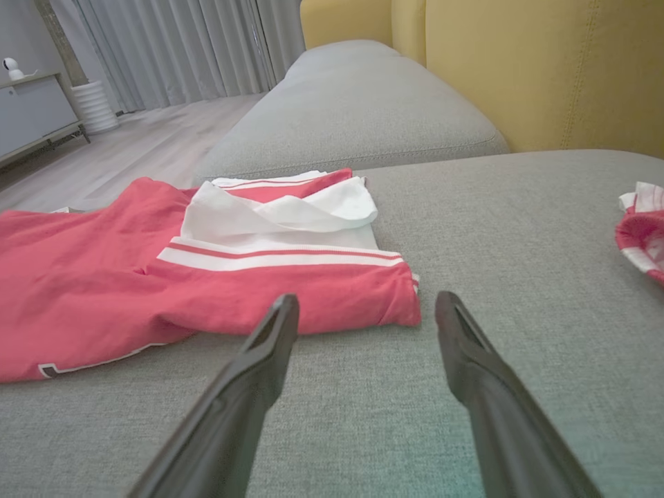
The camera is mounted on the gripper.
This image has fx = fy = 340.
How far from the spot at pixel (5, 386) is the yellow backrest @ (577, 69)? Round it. 0.66 meters.
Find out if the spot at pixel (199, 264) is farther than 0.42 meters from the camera No.
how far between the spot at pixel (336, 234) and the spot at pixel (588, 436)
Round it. 0.17 meters.
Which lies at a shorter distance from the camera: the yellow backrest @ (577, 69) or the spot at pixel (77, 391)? The spot at pixel (77, 391).
